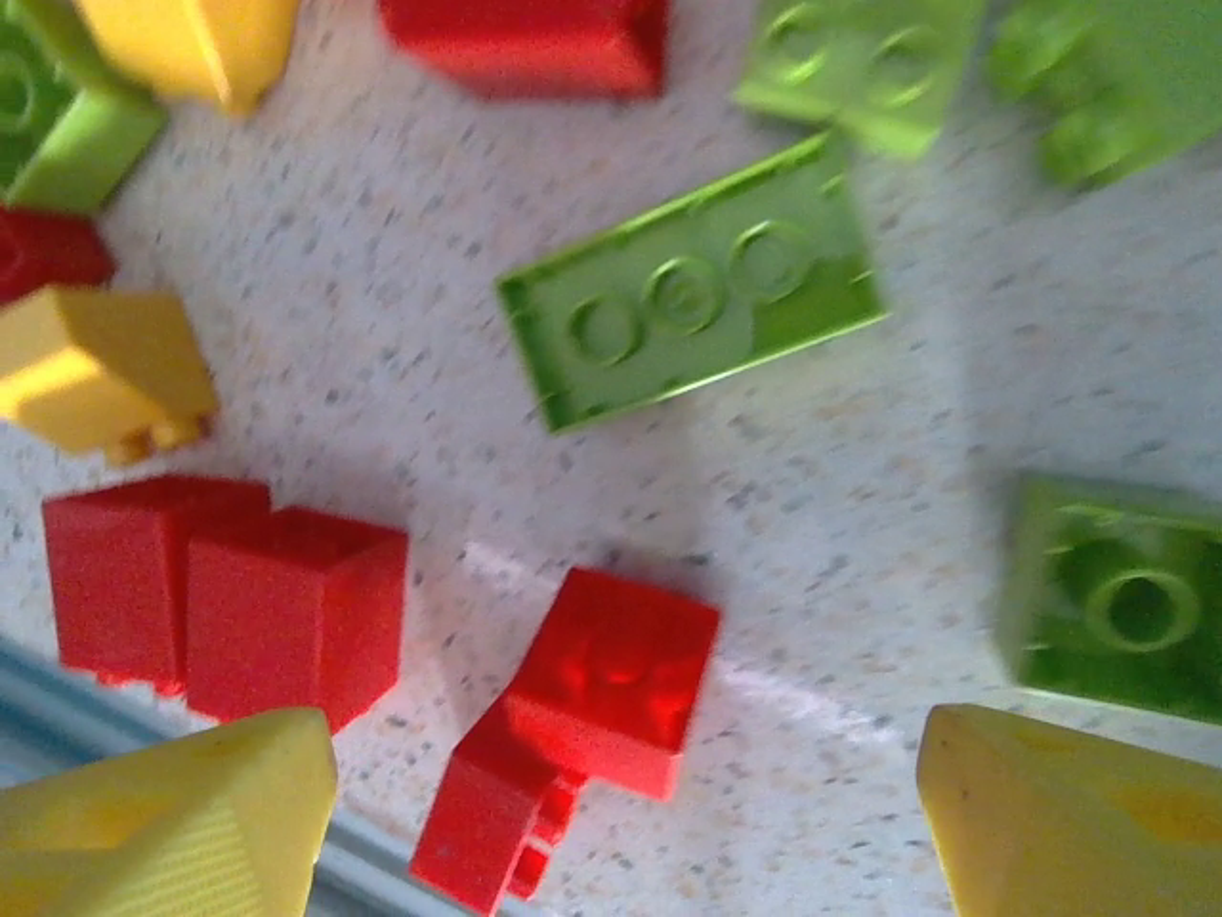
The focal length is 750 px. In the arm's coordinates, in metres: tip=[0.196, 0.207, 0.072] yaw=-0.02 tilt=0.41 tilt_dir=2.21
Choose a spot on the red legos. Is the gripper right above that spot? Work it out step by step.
Red legos: pixel (611, 669)
Going straight down, the gripper lands at: (696, 604)
Gap right in the image ~ -0.014 m
Gap up in the image ~ -0.008 m
Image right, in the arm's axes = (cos(yaw), sin(yaw)) = (cos(-0.02), sin(-0.02)) = (1.000, -0.020)
Image up, in the arm's axes = (-sin(yaw), cos(yaw)) = (0.020, 1.000)
Move = gap right * image right + gap up * image up = -0.014 * (1.000, -0.020) + (-0.008) * (0.020, 1.000) = (-0.014, -0.008) m
Goal = tip + move = (0.196, 0.207) + (-0.014, -0.008) = (0.182, 0.199) m
Distance to move = sqrt((-0.014)**2 + (-0.008)**2) = 0.016 m
Lined up (within 0.02 m)? 0.016 < 0.02, so yes
